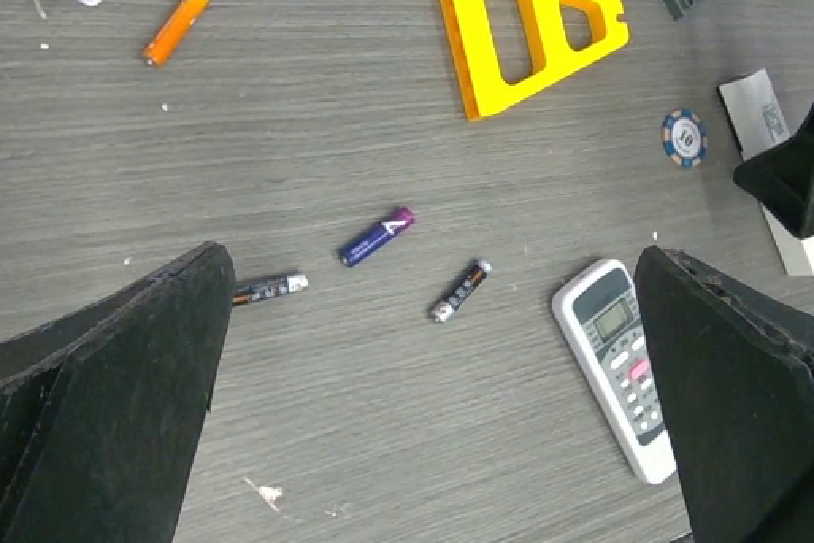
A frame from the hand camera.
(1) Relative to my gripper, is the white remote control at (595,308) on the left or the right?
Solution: right
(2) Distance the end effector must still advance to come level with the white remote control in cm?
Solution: 11.5cm
